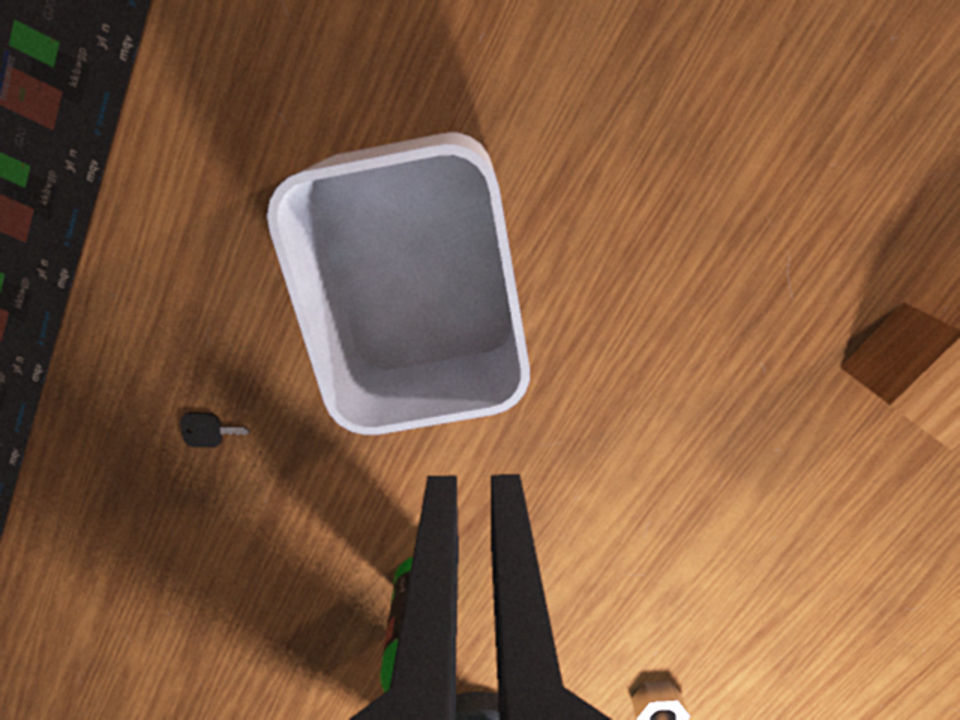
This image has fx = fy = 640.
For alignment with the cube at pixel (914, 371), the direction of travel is right.
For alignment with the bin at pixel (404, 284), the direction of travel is left.
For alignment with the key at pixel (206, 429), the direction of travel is left.
